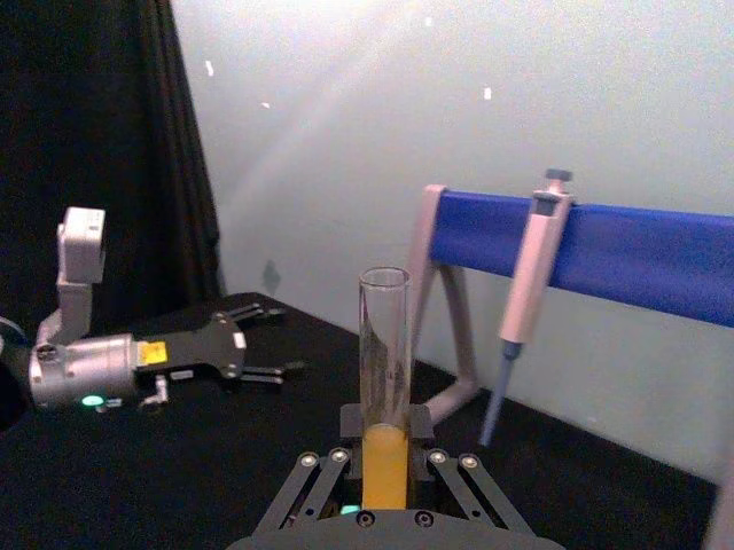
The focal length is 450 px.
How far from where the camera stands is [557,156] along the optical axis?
17.89 inches

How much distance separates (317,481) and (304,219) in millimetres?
692

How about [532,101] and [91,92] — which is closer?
[532,101]

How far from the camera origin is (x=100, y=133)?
0.89m

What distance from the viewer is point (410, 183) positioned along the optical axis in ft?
1.98

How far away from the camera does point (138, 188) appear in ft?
3.13

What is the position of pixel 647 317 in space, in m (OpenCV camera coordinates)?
(0.273, 0.041, 0.433)

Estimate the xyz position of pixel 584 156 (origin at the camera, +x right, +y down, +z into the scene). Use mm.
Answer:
(214, -116, 436)

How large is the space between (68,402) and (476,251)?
1.240 ft

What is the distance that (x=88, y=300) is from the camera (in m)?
0.34

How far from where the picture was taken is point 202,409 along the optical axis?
557mm

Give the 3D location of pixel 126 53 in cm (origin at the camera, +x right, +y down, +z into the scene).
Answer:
(-47.9, -44.8, 90.2)

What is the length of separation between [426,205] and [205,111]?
684mm

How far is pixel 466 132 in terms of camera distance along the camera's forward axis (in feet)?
1.72

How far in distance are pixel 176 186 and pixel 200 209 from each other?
0.07m

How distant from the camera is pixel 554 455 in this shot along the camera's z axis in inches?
18.29

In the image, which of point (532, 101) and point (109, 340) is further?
point (532, 101)

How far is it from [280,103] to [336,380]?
46.7 cm

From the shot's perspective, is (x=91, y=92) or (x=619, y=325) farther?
(x=91, y=92)

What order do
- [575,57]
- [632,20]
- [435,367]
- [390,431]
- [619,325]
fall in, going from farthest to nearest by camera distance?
[435,367], [619,325], [575,57], [632,20], [390,431]

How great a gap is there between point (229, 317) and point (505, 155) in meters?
0.34

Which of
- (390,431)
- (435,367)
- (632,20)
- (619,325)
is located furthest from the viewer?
(435,367)

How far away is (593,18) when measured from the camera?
401 mm
